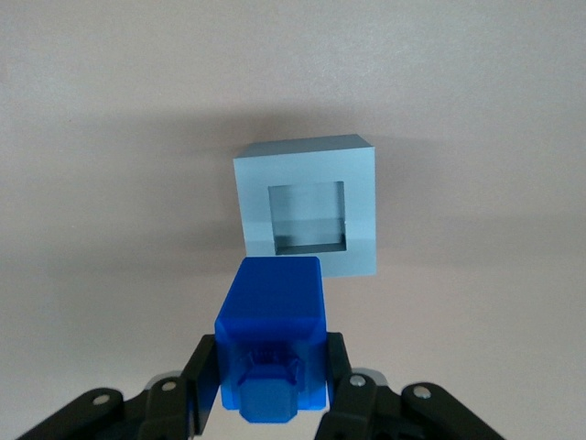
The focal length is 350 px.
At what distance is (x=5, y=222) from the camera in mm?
326

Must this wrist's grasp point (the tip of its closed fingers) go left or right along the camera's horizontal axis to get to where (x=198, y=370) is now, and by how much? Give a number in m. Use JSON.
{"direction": "left", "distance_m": 0.024}

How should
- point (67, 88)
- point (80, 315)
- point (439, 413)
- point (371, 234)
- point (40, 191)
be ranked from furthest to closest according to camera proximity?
point (80, 315)
point (40, 191)
point (67, 88)
point (371, 234)
point (439, 413)

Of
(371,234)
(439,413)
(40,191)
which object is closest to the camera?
(439,413)

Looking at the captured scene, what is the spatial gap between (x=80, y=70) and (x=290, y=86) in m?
0.170

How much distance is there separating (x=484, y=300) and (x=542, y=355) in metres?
0.095

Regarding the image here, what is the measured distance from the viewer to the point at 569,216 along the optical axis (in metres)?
0.310

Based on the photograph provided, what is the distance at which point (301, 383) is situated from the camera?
144 millimetres

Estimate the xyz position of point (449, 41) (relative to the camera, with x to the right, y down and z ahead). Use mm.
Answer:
(116, -137, 267)

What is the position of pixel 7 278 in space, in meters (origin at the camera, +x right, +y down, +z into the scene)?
(-0.286, 0.057, 0.345)

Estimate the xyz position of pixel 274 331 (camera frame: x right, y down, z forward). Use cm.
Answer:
(-0.9, 4.5, 14.3)

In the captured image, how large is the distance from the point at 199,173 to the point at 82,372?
0.865 feet

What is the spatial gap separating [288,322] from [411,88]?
221 millimetres

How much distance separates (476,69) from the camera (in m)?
0.273

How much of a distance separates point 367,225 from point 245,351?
0.412 ft

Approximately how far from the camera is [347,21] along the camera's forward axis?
0.265 metres

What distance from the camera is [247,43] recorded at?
0.892ft

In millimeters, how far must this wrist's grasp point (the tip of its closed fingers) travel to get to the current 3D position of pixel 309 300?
23

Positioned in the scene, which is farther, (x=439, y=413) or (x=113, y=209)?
(x=113, y=209)

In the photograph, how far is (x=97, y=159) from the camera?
0.305 metres

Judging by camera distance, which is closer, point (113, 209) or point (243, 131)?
point (243, 131)

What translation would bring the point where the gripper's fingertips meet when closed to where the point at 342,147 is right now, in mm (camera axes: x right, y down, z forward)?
(40, -101, 76)

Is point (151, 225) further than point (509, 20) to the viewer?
Yes

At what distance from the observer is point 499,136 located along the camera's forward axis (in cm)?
28.9

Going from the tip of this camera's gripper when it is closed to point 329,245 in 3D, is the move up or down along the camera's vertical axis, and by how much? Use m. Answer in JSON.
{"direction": "up", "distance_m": 0.036}

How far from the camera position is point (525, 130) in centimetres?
28.7

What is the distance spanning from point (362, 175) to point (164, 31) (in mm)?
191
